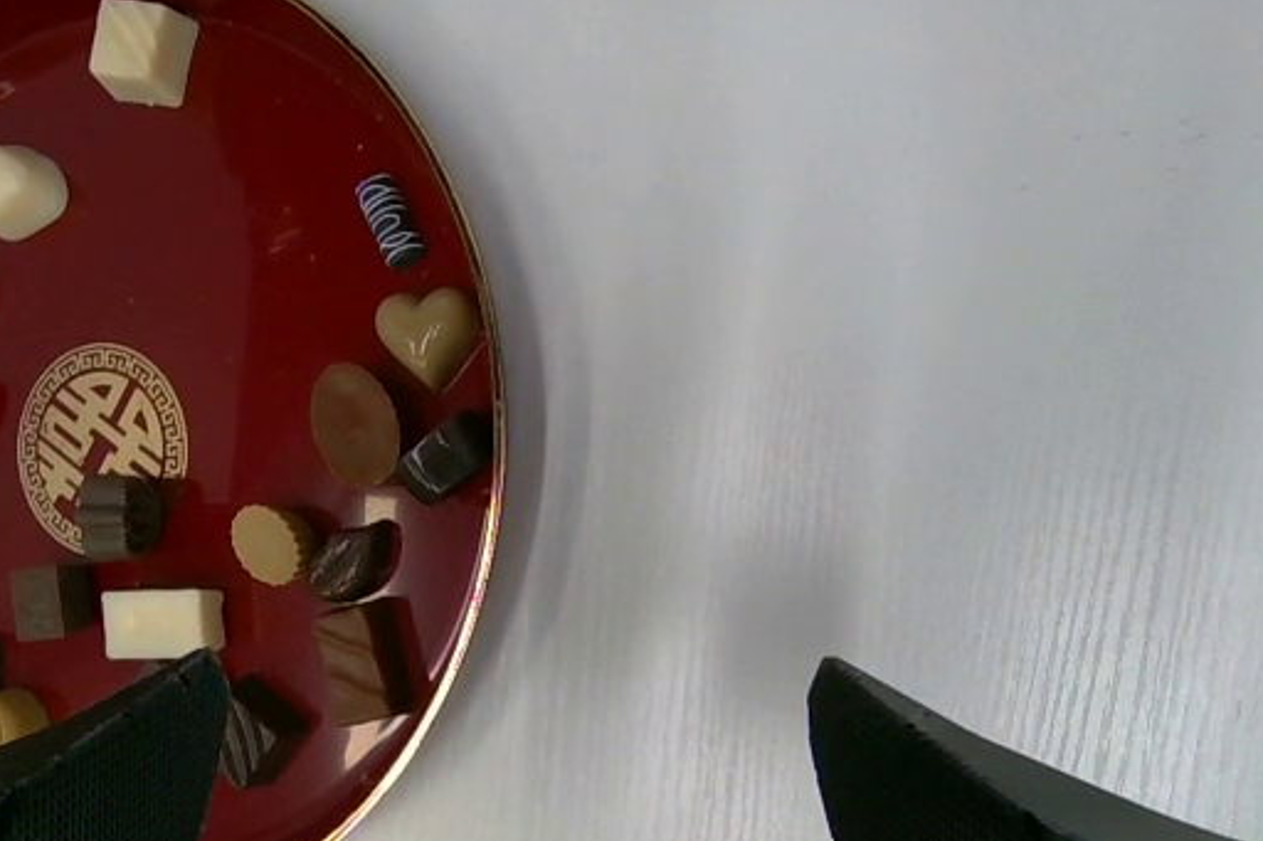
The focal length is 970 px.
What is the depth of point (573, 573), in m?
0.27
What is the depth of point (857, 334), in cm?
24.3
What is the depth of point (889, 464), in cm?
24.2
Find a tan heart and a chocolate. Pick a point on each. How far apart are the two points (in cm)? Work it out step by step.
Tan heart: pixel (432, 329), depth ≈ 26.6 cm
Chocolate: pixel (356, 561), depth ≈ 27.6 cm
Offset in the image plane ≈ 6.8 cm
Depth offset = 27.6 - 26.6 = 1.0 cm
Distance = √(offset in the image plane² + depth offset²) = √(6.8² + 1.0²) = 6.9 cm
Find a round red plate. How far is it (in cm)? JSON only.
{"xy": [213, 247], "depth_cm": 29.9}
